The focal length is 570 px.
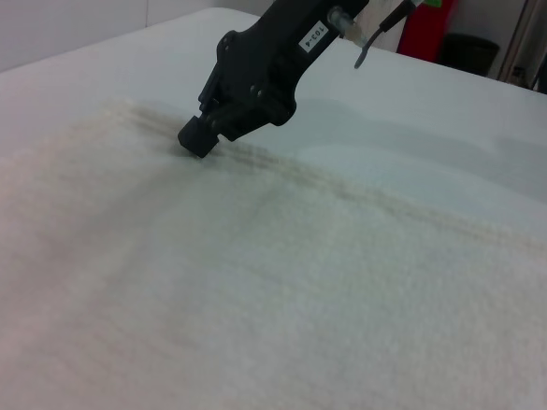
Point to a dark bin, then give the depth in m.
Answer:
(470, 51), 2.981 m

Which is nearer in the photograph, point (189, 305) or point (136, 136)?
point (189, 305)

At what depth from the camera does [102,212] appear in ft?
1.02

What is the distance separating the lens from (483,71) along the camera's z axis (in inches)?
118.85

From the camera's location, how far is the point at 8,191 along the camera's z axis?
0.31 m

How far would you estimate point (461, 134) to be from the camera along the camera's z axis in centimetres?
52.6

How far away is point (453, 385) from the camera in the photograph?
24.7cm

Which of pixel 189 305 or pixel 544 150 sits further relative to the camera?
pixel 544 150

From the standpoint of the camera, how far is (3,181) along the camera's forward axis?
319 mm

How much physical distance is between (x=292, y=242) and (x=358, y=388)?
0.10m

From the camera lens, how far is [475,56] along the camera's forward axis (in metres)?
2.99

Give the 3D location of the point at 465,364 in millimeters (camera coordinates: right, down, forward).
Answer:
(86, 72, 259)

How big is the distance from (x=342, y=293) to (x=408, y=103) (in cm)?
34.1

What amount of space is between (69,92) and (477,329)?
34.4 centimetres

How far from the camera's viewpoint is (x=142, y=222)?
1.013 ft

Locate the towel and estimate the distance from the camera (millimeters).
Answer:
(259, 294), 275 millimeters

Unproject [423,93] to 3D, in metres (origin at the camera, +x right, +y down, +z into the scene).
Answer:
(0.161, -0.120, 0.615)

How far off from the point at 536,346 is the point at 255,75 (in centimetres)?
20.7

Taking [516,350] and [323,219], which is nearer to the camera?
[516,350]
